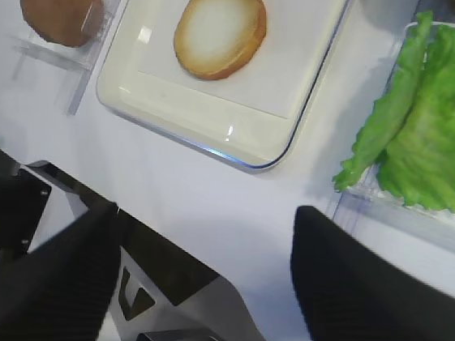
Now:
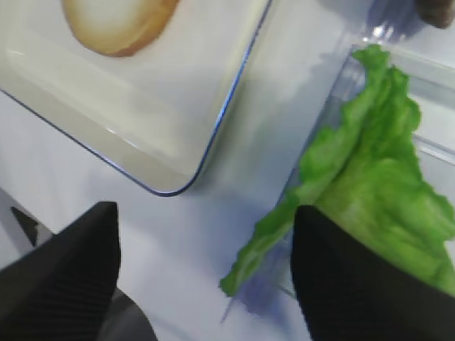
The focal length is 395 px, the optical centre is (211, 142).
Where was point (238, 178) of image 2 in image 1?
[316, 156]
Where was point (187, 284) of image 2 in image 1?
[274, 251]
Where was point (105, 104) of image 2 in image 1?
[202, 116]
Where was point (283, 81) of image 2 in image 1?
[350, 80]
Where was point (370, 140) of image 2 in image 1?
[429, 70]
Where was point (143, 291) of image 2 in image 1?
[232, 265]
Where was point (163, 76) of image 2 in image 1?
[252, 89]
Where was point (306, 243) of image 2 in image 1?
on the gripper
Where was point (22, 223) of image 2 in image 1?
hidden
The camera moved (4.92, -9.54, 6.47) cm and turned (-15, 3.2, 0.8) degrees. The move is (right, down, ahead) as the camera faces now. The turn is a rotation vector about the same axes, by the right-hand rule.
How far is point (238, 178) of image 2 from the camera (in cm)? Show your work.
Same point in image 1: (316, 156)
Lens distortion: small
Without the rotation = (316, 156) rotated by (15, -3.2, -0.8) degrees = (294, 50)
Disparity in y = 50 - 178 = -128 px
Pixels from centre = 50 - 142 = -92 px
Depth = (focal length * move down - pixels from centre * move ahead) / disparity = (395 * (-9.54) - (-92) * 6.47) / (-128) = (-3768.3 - (-595.24)) / (-128) = -3173.06 / (-128) = 24.8 cm
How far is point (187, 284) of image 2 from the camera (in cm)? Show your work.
Same point in image 1: (274, 251)
Lens distortion: small
Without the rotation = (274, 251) rotated by (15, -3.2, -0.8) degrees = (250, 144)
Disparity in y = 144 - 284 = -140 px
Pixels from centre = 144 - 142 = 2 px
Depth = (focal length * move down - pixels from centre * move ahead) / disparity = (395 * (-9.54) - 2 * 6.47) / (-140) = (-3768.3 - 12.94) / (-140) = -3781.24 / (-140) = 27.0 cm
